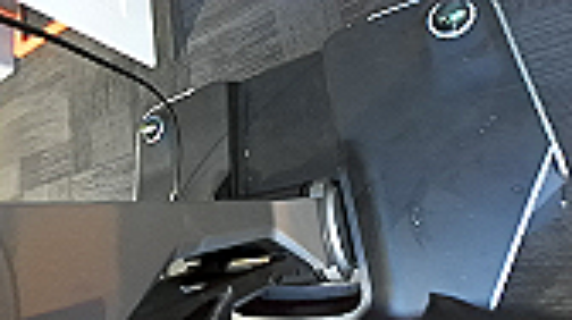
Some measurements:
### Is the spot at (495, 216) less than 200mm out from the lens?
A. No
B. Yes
A. No

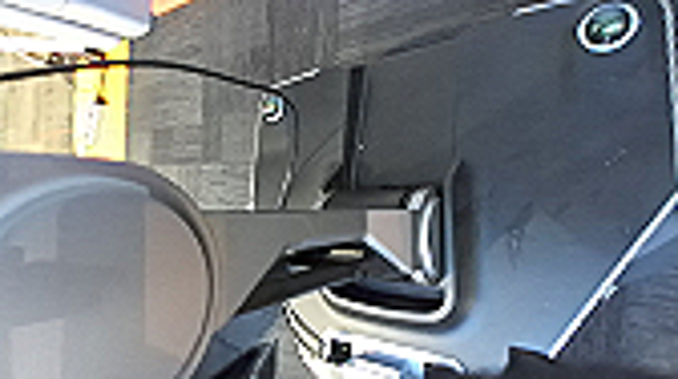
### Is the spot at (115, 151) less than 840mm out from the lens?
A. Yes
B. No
B. No

